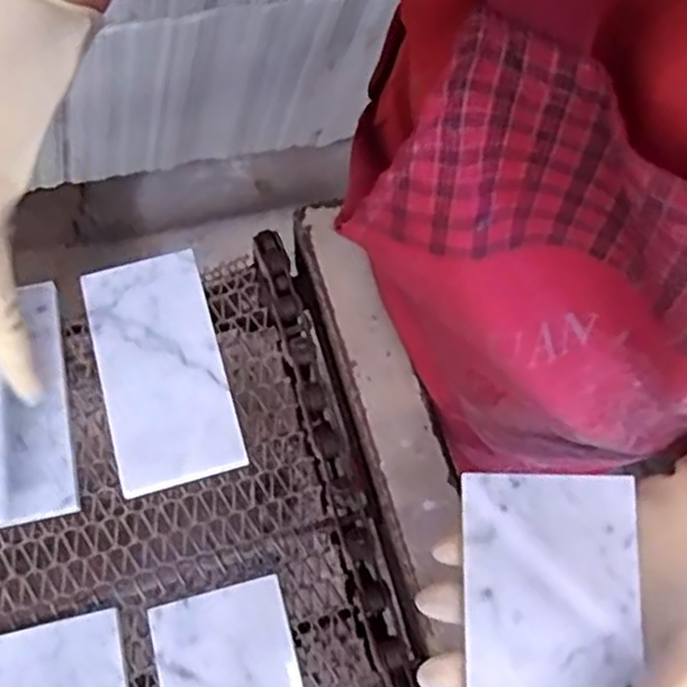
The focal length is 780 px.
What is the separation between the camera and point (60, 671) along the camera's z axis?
0.442m

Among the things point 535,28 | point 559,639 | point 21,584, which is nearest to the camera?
point 535,28

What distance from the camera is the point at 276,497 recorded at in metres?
0.497

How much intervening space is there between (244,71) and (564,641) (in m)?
0.865

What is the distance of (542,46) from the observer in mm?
215

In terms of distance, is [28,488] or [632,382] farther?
[28,488]

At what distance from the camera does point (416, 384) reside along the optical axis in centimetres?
50.6

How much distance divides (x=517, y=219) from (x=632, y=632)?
0.197 m

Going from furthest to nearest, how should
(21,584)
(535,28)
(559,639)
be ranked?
(21,584) → (559,639) → (535,28)

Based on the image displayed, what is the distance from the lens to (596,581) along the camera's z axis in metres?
0.361

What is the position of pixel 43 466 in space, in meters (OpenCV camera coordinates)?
(-0.187, 0.076, 0.478)

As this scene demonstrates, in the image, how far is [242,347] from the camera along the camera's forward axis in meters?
0.527

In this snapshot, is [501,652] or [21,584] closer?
[501,652]

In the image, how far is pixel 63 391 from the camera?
50.6 cm

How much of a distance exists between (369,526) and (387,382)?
91 millimetres

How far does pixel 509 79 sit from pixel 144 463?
0.339 m

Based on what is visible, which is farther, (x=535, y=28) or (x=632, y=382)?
(x=632, y=382)

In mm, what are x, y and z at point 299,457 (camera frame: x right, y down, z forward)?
(-30, 74, 505)

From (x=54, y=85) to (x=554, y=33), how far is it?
28.6cm

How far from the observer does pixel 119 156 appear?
1.209 meters

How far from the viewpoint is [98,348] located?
51.2 centimetres

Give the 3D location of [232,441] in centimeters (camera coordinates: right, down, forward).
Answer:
(-7.1, 6.2, 48.8)

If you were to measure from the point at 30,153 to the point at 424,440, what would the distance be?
11.12 inches
